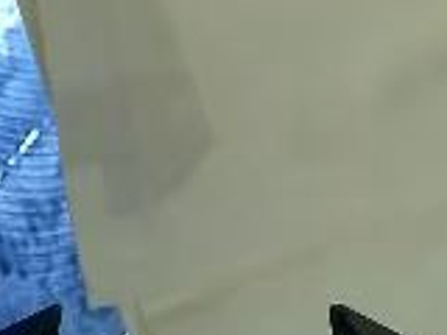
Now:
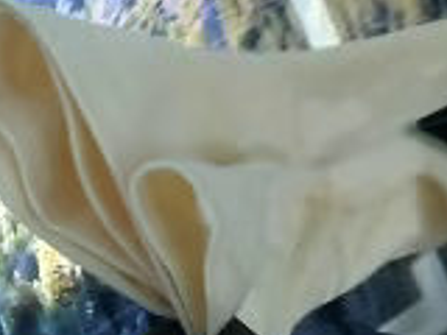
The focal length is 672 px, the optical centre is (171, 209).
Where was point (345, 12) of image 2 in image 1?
out of view
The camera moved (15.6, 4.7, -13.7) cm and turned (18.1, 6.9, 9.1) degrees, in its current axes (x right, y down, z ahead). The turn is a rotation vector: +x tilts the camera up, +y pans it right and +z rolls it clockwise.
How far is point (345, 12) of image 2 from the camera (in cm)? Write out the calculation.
Match in image 1: out of view, so can't triangulate
Depth: about 51.5 cm
